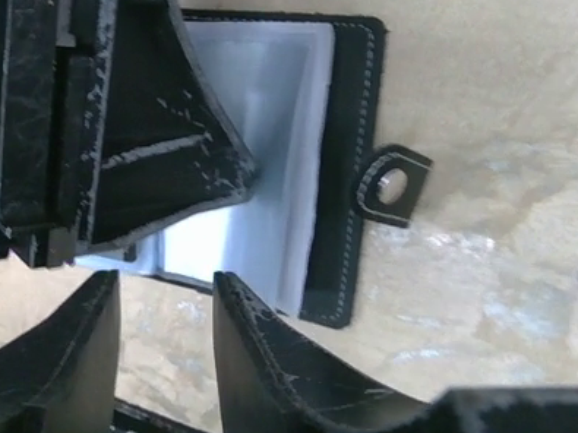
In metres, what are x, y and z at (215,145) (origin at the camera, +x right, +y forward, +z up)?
(-0.022, 0.190, 0.021)

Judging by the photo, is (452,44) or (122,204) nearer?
(122,204)

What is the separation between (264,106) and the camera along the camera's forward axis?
0.674 ft

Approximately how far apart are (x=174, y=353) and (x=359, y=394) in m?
0.193

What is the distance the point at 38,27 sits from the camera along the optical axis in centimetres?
11.1

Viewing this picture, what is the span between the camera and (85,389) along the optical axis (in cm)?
8.5

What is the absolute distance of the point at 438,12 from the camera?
19.2 cm

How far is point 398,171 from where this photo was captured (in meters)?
0.209

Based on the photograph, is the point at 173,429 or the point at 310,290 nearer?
the point at 310,290

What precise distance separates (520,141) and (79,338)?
14.7 cm

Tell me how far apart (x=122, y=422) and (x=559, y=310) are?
0.181 meters

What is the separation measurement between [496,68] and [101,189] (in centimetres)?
11.7

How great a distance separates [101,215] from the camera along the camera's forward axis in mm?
159

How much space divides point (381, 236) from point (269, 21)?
79 mm

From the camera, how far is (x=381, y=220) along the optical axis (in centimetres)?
21.5

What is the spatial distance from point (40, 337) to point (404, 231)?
143 mm

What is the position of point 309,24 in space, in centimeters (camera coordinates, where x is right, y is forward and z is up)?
(0.6, 19.7, 5.9)

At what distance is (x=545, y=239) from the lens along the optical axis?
0.666ft

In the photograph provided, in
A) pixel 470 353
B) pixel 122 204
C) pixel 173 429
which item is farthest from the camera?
pixel 173 429

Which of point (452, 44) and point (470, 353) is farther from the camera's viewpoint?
point (470, 353)

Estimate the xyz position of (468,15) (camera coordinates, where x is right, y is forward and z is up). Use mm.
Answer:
(50, 190, 58)

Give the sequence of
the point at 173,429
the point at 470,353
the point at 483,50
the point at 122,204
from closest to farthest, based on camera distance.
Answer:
the point at 122,204 < the point at 483,50 < the point at 470,353 < the point at 173,429

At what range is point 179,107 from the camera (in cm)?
17.4
